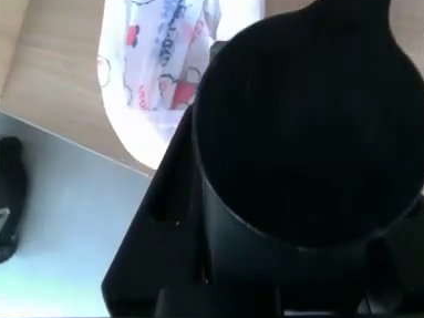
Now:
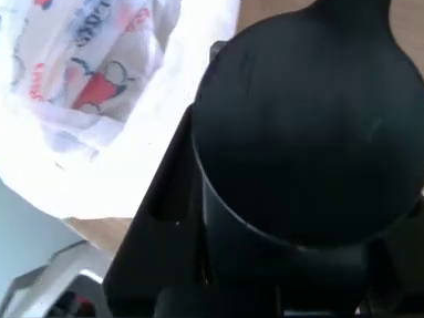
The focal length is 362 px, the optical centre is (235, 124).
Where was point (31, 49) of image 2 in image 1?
[133, 77]
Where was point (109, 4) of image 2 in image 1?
[175, 28]
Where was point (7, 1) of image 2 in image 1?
[110, 50]
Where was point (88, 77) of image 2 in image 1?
[174, 84]
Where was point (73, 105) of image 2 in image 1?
[171, 107]
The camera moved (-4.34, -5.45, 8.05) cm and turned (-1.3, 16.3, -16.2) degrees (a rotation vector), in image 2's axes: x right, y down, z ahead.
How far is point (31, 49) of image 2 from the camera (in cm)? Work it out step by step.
Match in image 1: (133, 77)
Lens distortion: small
Corrected for the turn = (133, 77) rotated by (1.3, -16.3, 16.2) degrees = (31, 16)
Shift in y = 16 − 49 = -33 px
Pixels from centre = 16 − 124 = -108 px
Depth = (focal length × move down − pixels from centre × move ahead) / shift = (362 × (-5.45) − (-108) × 8.05) / (-33) = (-1972.9 − (-869.4)) / (-33) = -1103.5 / (-33) = 33.4 cm
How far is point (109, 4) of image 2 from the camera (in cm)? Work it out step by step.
Match in image 1: (175, 28)
Lens distortion: small
Corrected for the turn = (175, 28) rotated by (1.3, -16.3, 16.2) degrees = (96, -19)
Shift in y = -19 − 4 = -23 px
Pixels from centre = -19 − 124 = -143 px
Depth = (focal length × move down − pixels from centre × move ahead) / shift = (362 × (-5.45) − (-143) × 8.05) / (-23) = (-1972.9 − (-1151.15)) / (-23) = -821.75 / (-23) = 35.7 cm
